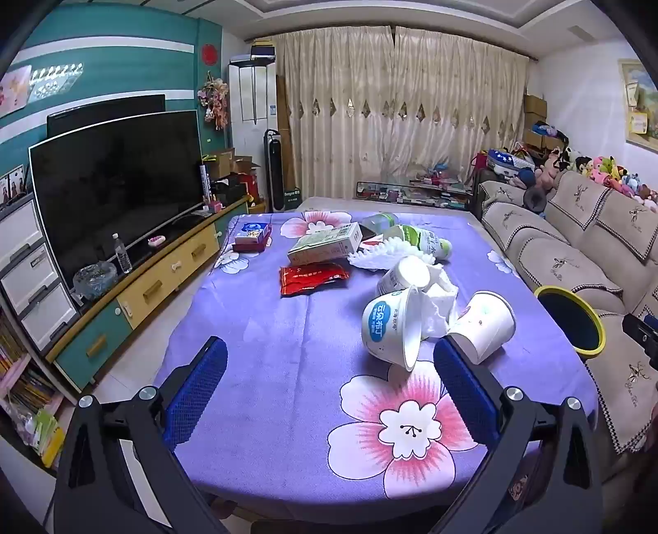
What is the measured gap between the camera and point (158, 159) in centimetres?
138.4

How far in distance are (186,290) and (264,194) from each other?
4.629 feet

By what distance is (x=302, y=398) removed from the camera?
0.781 feet

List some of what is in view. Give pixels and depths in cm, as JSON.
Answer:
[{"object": "green-and-white carton", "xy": [325, 242], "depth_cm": 41.2}, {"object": "purple flowered cloth", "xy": [267, 349], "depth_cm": 29.4}, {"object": "small box", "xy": [253, 236], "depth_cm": 50.0}, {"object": "white-green bottle", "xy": [424, 240], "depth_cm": 40.1}, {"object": "large TV", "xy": [119, 185], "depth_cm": 112.5}, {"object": "low cabinet", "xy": [165, 279], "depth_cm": 135.3}]

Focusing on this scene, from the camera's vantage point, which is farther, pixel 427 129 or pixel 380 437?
pixel 427 129

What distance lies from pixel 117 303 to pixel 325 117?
2697mm

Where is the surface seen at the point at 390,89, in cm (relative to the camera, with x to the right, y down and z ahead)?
(71.7, -202.9, 222.7)

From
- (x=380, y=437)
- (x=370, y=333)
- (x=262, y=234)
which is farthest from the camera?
(x=262, y=234)

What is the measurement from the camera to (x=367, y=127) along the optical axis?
2.561 meters

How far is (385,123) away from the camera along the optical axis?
8.138 ft

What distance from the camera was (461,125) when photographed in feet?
7.305

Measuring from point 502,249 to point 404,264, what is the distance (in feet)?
5.894

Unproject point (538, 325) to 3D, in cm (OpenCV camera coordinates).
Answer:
(34.6, 8.8, 29.7)

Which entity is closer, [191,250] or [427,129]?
[191,250]

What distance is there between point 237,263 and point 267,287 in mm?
107

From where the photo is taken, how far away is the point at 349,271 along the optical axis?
0.435 m

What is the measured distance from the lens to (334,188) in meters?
2.952

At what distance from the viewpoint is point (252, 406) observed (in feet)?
0.742
